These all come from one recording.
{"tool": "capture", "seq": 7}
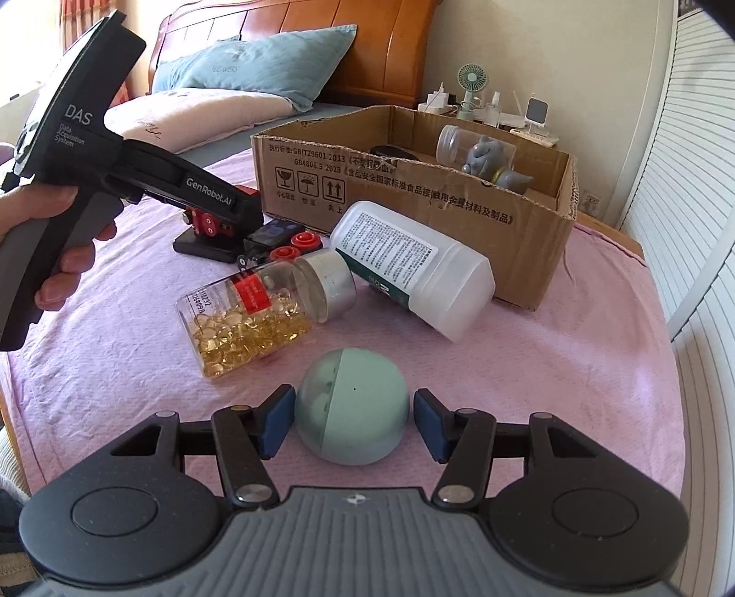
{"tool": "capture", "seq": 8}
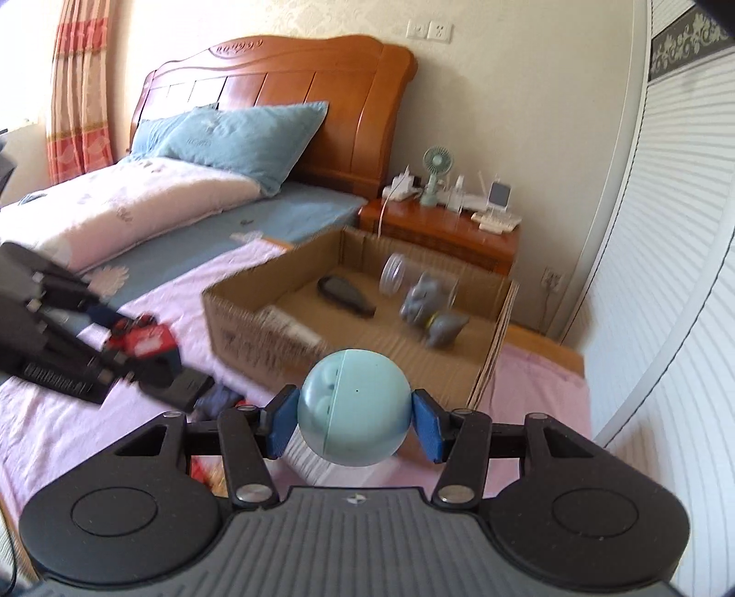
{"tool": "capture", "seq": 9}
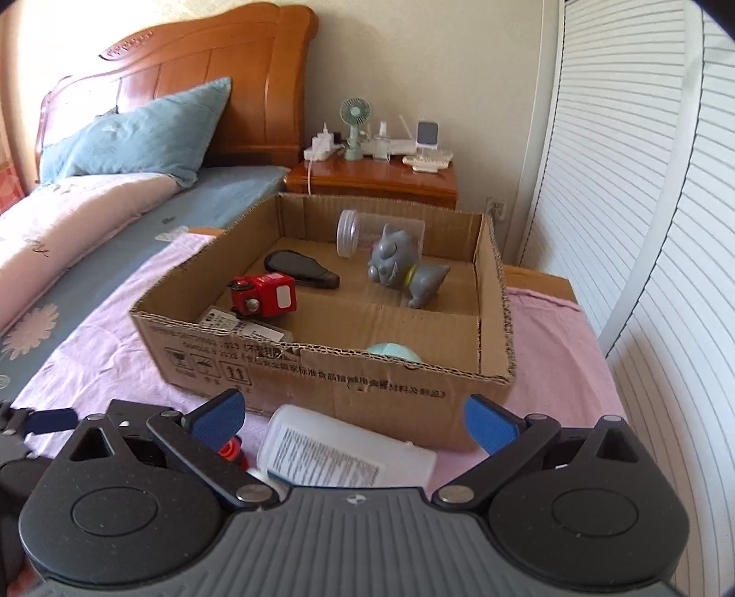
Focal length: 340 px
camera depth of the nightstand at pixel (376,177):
0.872m
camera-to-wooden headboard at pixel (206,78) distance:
0.918m
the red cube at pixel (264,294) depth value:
0.262m
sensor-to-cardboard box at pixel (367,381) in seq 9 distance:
0.181m
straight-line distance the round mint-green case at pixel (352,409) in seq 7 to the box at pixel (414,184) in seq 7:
0.149m
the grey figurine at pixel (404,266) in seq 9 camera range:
0.294m
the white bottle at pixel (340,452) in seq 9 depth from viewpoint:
0.149m
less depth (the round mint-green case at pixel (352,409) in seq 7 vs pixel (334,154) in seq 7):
the round mint-green case at pixel (352,409) in seq 7
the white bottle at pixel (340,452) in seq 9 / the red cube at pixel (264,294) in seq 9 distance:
0.152m
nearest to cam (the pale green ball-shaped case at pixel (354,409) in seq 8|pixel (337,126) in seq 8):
the pale green ball-shaped case at pixel (354,409) in seq 8
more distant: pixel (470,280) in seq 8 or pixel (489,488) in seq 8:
pixel (470,280) in seq 8
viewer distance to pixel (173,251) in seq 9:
0.428m
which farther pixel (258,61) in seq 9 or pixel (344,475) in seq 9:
pixel (258,61) in seq 9
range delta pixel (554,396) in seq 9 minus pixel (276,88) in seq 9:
-0.656m
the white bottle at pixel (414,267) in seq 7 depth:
0.162m
